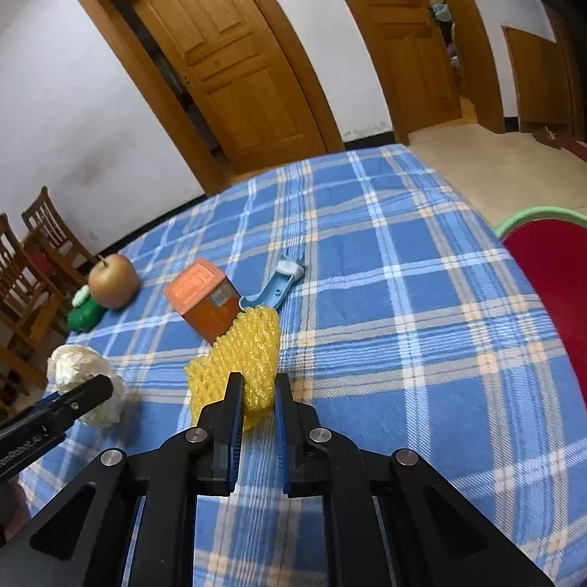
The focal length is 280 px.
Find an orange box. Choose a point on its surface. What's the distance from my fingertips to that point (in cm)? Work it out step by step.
Where the fingertips would meet: at (263, 386), depth ≈ 12.9 cm
Orange box: at (200, 294), depth ≈ 19.6 cm
Forward = object depth − fingertip depth = 19.6 − 12.9 = 6.7 cm
Right of the fingertips ≈ -4.4 cm
Down from the fingertips ≈ -4.7 cm
Straight-line distance = √(forward² + right² + down²) = √(6.7² + (-4.4)² + (-4.7)²) = 9.3 cm
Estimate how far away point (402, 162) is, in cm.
27.8
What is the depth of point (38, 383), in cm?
108.7
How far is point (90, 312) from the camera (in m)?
0.34
